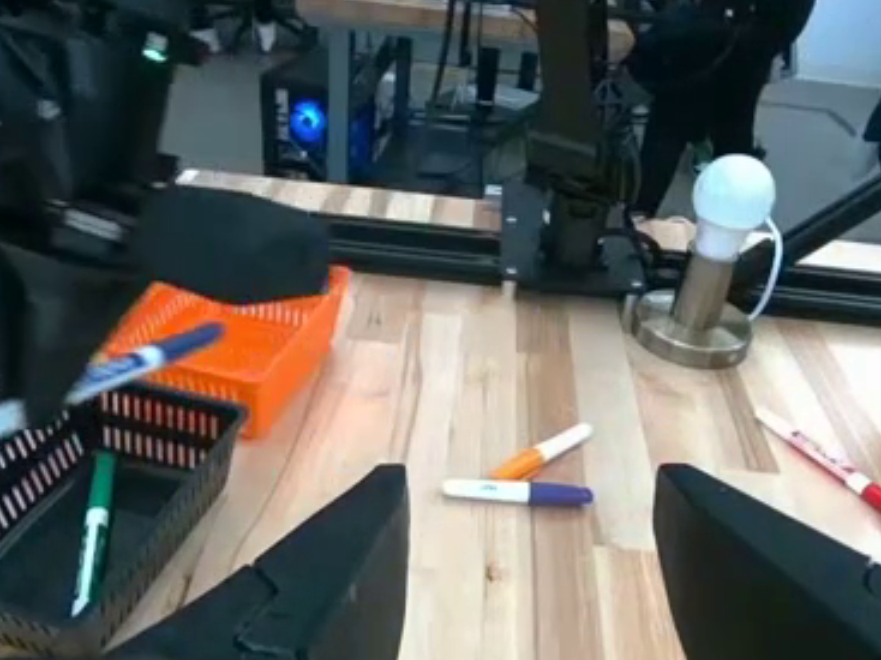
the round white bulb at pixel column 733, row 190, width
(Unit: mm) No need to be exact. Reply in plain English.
That'd be about 53mm.
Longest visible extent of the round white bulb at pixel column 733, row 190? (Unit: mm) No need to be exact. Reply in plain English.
I'd guess 75mm.
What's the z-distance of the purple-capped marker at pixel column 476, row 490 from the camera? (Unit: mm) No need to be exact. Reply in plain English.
Roughly 461mm from the viewpoint.
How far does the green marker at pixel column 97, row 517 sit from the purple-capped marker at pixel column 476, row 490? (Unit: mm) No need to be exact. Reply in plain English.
Roughly 209mm in a straight line.
